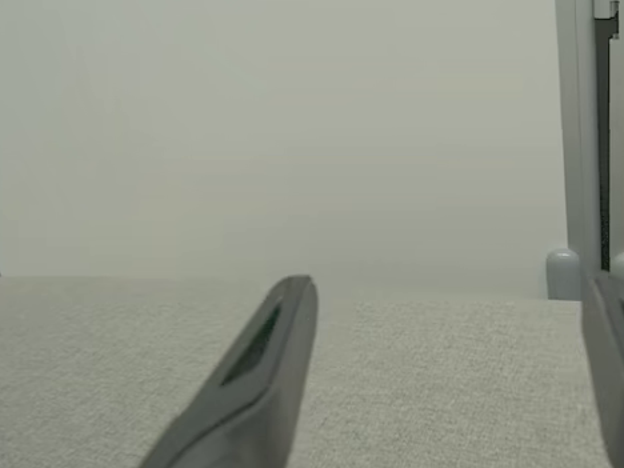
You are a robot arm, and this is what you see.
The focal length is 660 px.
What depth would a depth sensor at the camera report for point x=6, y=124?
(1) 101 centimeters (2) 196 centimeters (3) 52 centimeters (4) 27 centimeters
1
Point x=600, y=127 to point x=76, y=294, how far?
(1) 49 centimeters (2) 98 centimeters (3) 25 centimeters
1
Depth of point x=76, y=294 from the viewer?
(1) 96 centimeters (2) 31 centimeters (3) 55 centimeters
3
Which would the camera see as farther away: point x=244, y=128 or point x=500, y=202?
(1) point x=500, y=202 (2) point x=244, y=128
2
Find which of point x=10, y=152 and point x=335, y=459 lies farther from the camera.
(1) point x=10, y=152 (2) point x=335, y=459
1
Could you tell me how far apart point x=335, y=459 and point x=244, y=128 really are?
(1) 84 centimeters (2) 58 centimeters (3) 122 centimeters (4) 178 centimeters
2
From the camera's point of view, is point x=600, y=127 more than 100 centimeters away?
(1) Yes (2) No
2
